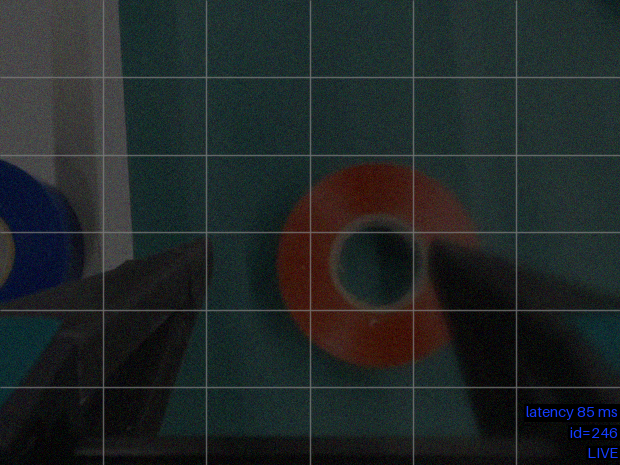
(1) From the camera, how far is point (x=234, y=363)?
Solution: Point (x=234, y=363) sits about 24 cm away.
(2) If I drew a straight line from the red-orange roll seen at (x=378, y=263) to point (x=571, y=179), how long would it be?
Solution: It comes to 8 cm.
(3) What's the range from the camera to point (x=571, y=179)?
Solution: Somewhere near 25 cm.
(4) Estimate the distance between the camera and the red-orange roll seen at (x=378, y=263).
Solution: It's about 24 cm away.
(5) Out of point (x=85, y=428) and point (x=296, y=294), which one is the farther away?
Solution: Looks like point (x=296, y=294).
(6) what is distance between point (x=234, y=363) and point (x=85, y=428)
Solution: Close to 14 cm.
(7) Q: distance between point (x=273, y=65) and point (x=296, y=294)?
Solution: It's about 10 cm.
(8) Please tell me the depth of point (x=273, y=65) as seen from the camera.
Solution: Point (x=273, y=65) sits about 26 cm away.
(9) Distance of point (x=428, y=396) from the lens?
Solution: 24 cm or so.
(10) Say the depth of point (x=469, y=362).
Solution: 14 cm.
